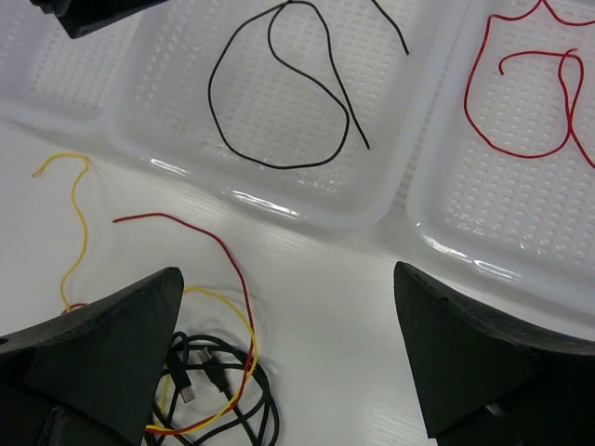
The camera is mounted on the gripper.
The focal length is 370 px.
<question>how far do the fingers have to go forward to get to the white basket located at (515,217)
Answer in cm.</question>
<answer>15.4 centimeters</answer>
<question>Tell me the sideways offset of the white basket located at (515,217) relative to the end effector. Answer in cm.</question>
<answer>21.8 centimeters right</answer>
